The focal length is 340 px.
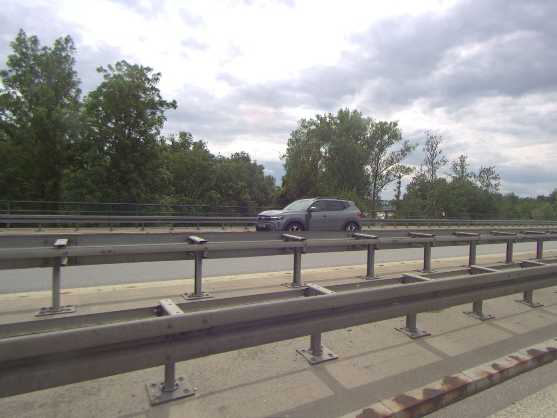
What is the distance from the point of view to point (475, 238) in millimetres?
6492

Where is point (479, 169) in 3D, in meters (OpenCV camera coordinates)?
(40.17, -7.68, 69.05)

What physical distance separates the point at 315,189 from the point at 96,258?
2984 cm

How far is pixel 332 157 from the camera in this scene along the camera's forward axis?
226ft

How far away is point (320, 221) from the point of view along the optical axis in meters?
12.6

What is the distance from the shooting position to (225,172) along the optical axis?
37.7 m

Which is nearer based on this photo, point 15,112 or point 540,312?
point 540,312

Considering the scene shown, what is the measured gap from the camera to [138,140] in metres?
25.1

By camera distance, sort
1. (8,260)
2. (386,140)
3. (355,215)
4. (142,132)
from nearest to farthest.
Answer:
1. (8,260)
2. (355,215)
3. (142,132)
4. (386,140)

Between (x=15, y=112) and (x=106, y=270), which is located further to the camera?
(x=15, y=112)

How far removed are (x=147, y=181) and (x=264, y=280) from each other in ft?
64.9

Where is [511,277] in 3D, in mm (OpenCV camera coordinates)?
(2952, 837, 4359)

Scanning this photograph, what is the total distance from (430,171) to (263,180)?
4055cm

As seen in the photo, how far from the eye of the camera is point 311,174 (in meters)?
33.4

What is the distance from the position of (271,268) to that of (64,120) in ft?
78.9

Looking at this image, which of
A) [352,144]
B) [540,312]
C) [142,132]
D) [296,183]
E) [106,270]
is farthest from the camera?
[352,144]

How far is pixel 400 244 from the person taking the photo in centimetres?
606

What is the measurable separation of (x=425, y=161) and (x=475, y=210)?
15850mm

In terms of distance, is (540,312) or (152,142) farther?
(152,142)

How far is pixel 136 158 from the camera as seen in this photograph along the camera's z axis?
22.3m

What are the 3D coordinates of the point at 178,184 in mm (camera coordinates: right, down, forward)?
(-10479, -2472, 35787)

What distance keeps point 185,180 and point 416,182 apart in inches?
2272

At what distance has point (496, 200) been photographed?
68.1 m
